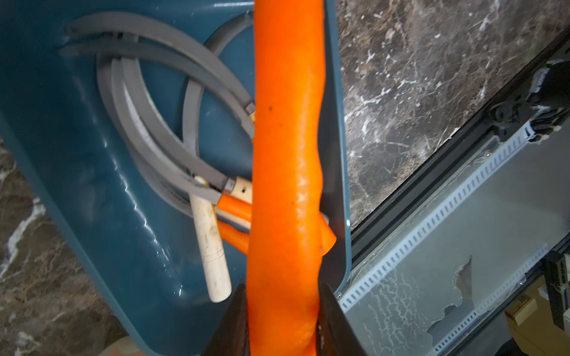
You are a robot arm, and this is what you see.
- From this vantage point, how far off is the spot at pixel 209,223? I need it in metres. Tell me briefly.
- 0.21 m from the camera.
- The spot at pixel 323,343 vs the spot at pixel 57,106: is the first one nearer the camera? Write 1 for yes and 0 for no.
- 1
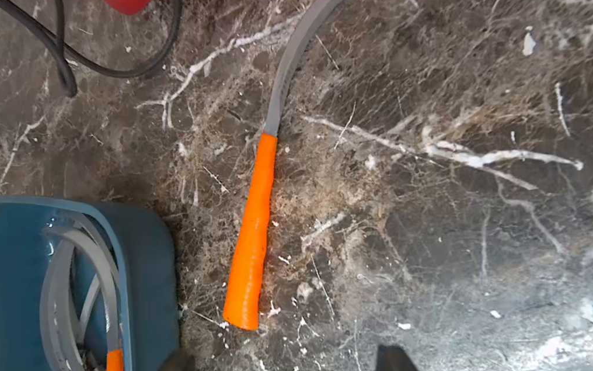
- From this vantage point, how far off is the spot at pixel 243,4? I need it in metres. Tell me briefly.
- 0.31 m from the camera.
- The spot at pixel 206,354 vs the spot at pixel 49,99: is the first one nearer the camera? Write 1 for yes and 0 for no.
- 1
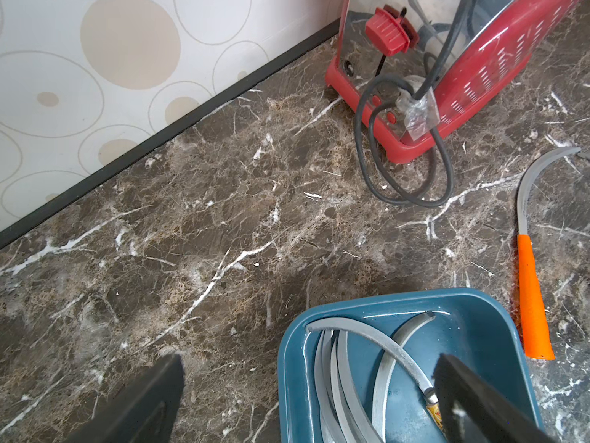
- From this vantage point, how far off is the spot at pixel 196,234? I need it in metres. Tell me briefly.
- 0.36 m from the camera.
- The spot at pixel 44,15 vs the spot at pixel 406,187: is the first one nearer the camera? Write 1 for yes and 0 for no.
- 1
